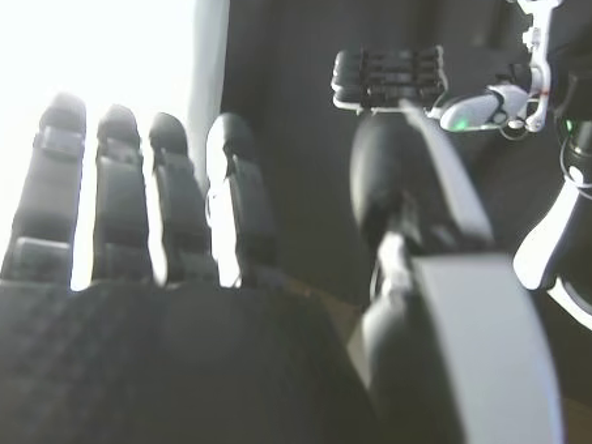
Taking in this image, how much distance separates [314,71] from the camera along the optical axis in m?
0.981

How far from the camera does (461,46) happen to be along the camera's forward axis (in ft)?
2.947

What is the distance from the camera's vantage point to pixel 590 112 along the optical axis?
51.9 cm

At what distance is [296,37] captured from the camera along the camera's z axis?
94.7 centimetres

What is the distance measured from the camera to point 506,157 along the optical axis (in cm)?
101.8
